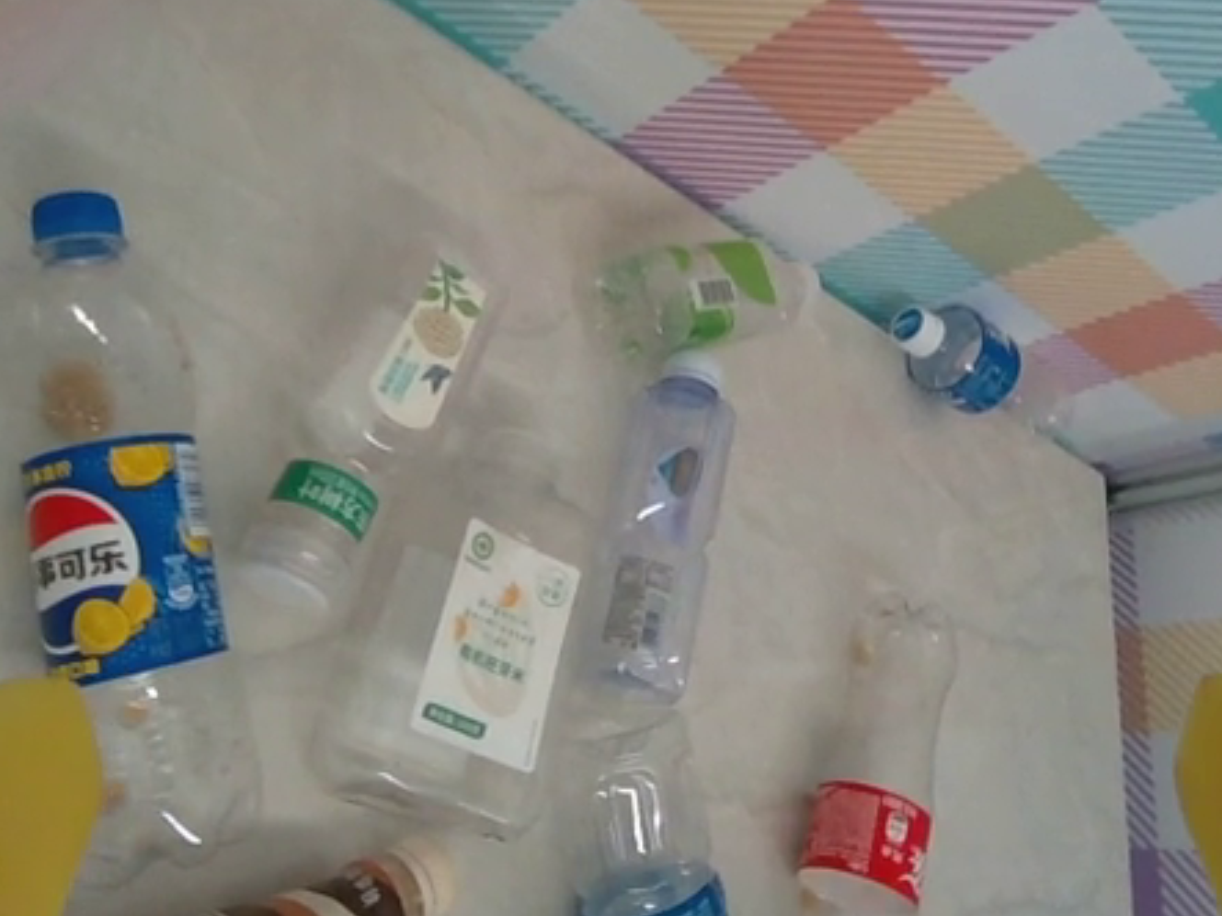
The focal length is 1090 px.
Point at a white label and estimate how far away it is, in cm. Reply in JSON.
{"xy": [506, 616], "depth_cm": 44.5}
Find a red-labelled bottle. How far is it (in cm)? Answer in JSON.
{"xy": [867, 845], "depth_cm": 53.8}
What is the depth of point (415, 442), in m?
0.44
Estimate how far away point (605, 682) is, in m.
0.49
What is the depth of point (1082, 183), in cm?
64.5
